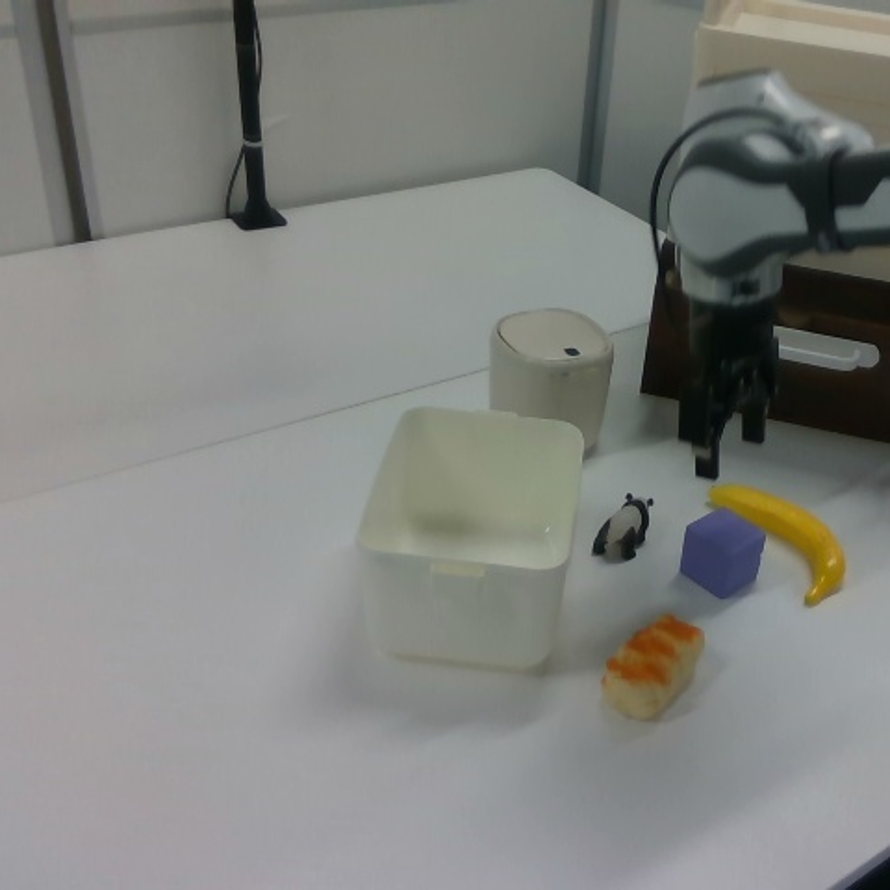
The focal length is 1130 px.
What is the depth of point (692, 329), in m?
1.013
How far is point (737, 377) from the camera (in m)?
1.016
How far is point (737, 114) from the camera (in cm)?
90.2
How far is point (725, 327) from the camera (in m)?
0.983
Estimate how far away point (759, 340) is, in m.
0.993
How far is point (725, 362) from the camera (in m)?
1.006
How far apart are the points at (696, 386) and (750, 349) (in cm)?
5.8
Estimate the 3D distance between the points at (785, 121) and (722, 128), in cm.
5.3
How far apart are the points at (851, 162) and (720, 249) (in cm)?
12.3
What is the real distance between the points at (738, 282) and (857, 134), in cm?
15.5
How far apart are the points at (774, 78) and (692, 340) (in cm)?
23.3
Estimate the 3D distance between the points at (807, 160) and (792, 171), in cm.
1.2
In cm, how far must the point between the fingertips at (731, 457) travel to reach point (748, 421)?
4.8
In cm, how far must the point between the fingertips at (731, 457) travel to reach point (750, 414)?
5.1
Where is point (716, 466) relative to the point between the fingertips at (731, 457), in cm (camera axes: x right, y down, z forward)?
-2.0, 0.8, -4.7
